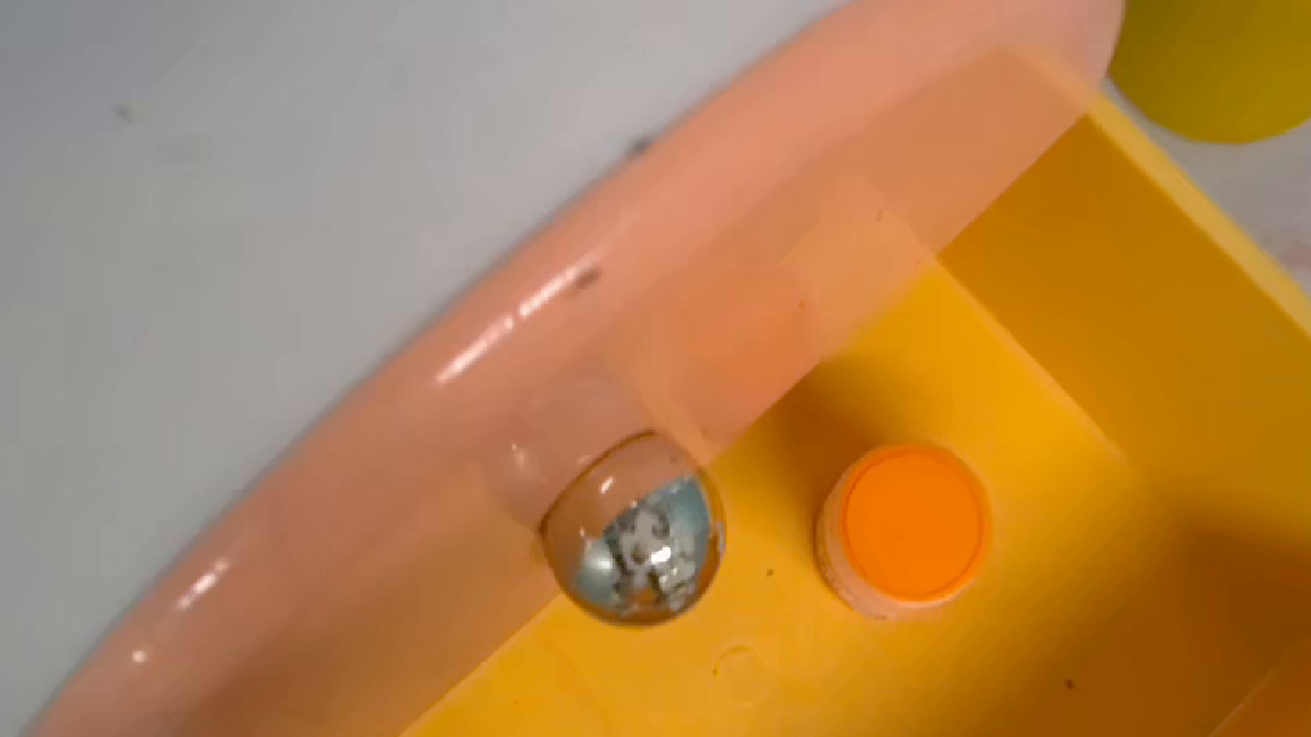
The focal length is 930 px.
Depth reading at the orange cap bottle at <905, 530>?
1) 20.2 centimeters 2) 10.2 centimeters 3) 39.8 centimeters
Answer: 1
